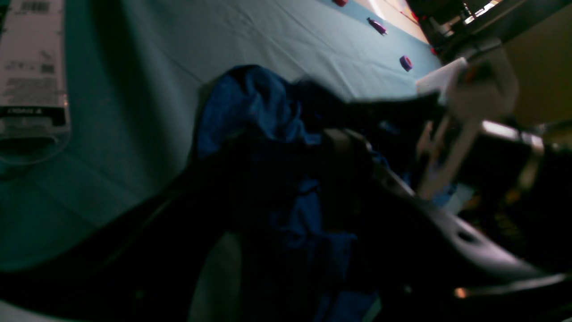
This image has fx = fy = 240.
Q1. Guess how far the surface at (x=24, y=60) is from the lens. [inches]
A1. 6.2

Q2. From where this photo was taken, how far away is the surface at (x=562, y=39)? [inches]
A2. 65.2

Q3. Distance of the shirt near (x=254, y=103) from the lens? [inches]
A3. 11.4

